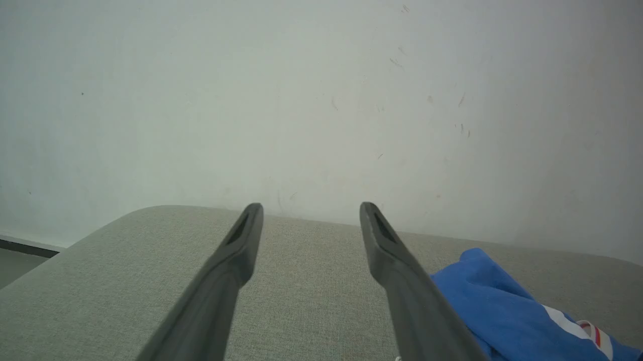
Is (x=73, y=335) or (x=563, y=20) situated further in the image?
(x=563, y=20)

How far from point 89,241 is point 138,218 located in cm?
8.8

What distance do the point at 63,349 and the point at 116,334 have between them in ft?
0.15

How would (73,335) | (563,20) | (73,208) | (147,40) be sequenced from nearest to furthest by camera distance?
(73,335)
(563,20)
(147,40)
(73,208)

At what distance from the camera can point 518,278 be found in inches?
14.53

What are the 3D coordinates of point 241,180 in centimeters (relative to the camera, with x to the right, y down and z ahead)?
(-20.3, 1.4, 64.4)

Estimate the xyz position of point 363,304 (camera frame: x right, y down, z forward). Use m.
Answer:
(0.050, 0.153, 0.293)

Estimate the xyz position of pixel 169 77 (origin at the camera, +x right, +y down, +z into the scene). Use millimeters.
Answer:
(-356, -230, 575)

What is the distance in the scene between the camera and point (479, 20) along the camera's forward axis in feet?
1.54

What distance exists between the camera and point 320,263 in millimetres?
362

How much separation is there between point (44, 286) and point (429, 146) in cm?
68.2

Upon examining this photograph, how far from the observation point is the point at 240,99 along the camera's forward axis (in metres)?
0.57

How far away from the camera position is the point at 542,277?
379mm

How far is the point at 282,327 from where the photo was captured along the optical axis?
0.847 ft

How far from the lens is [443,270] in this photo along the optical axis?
11.67 inches

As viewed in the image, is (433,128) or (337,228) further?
(433,128)

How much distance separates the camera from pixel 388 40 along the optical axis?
0.50m

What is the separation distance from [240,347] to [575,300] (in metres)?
0.45

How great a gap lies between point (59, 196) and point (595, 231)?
1489mm

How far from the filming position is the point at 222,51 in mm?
544

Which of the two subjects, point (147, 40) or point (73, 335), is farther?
point (147, 40)

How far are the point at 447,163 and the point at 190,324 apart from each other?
60.7cm

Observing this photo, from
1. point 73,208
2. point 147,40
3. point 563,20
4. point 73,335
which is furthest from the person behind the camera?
point 73,208
